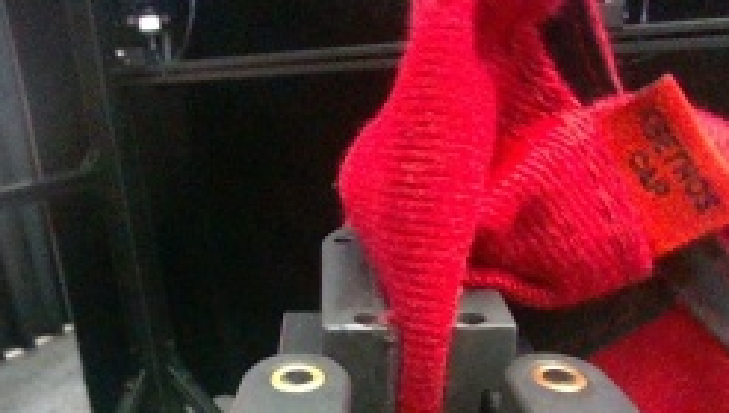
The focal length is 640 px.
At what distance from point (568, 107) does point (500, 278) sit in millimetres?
26

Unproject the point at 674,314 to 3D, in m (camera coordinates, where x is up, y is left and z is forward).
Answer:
(-0.019, -0.053, 0.111)

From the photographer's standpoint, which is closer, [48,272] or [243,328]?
[243,328]

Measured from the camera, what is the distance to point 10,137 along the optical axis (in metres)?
2.162

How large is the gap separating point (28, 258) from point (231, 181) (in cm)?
127.3

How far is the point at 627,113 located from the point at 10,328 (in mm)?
2537

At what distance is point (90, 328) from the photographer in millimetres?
1415

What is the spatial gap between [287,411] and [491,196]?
4.3 centimetres

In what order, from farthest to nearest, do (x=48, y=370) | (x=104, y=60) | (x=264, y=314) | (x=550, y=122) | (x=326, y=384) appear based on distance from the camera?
(x=48, y=370) > (x=264, y=314) > (x=104, y=60) > (x=550, y=122) > (x=326, y=384)

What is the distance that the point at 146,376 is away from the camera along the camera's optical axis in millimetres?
1432

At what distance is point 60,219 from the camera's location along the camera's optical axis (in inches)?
52.77

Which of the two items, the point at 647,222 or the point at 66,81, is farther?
the point at 66,81

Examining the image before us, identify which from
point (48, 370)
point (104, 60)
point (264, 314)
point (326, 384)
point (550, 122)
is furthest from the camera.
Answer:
point (48, 370)

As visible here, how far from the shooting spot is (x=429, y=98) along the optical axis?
8.4 cm

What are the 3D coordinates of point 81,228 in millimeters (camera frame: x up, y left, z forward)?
(-48, 620, 1364)

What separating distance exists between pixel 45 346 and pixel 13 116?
0.867 metres

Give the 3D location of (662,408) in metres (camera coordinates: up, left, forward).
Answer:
(-0.037, -0.054, 0.117)

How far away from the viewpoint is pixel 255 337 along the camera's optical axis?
4.903 feet

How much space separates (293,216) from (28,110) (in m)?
0.580

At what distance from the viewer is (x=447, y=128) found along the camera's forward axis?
0.084 metres

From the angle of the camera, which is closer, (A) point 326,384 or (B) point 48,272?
(A) point 326,384

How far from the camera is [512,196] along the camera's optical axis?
93 millimetres

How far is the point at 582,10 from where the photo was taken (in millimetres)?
98
